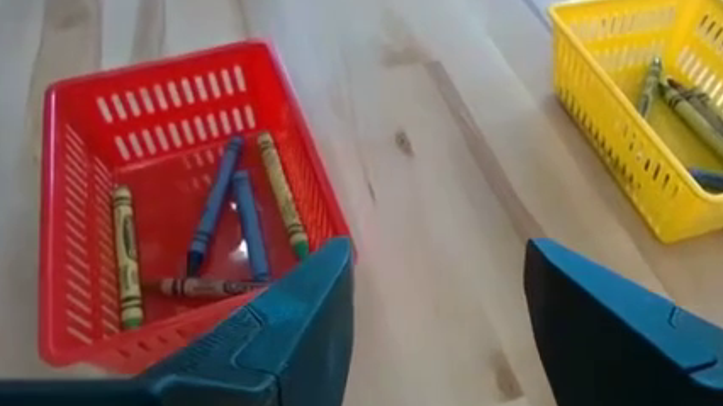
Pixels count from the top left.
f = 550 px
- closer: the point at 650,7 or the point at 291,328: The point at 291,328.
- closer: the point at 560,75 or the point at 89,333: The point at 89,333.
- closer: the point at 564,14 or the point at 392,287: The point at 392,287.
- range to the point at 562,55: 30.9 cm.
- estimated 3D distance, the point at 564,14 to the point at 291,328: 29.7 cm.
